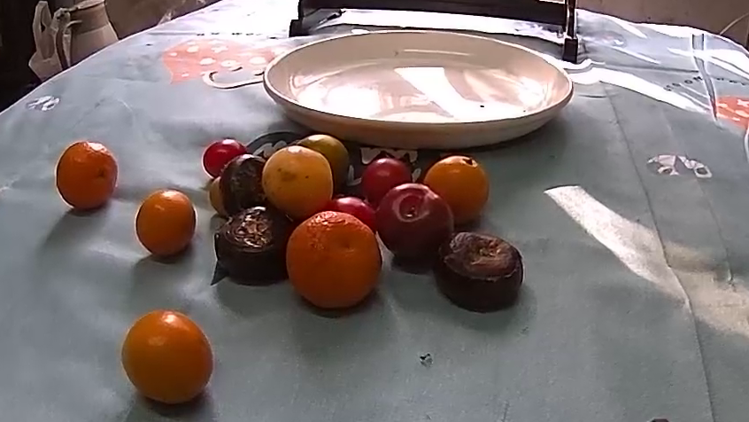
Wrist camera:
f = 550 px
[request] After img = np.fliplr(img), which side of the orange @ (334, 255) is the dark brown wrinkled fruit @ (476, 267) on, left or right?
[reply] Left.
[request] If the dark brown wrinkled fruit @ (476, 267) slid into the orange @ (334, 255), which way would the orange @ (334, 255) get knocked from the camera's view, left or right?
[reply] Left.
